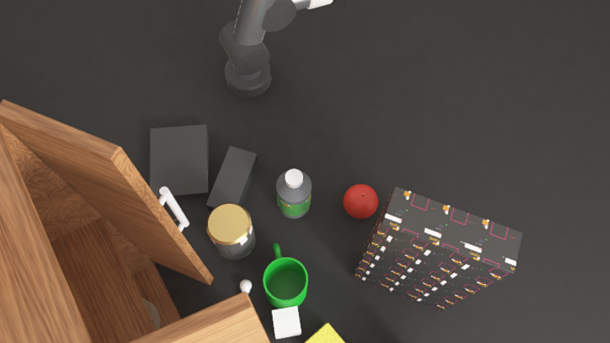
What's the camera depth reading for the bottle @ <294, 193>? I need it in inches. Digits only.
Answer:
34.4
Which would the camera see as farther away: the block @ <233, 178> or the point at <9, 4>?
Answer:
point at <9, 4>
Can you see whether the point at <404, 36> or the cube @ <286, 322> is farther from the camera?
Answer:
point at <404, 36>
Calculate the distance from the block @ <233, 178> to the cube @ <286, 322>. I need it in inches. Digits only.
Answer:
11.1
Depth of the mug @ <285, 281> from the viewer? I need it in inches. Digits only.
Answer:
36.0
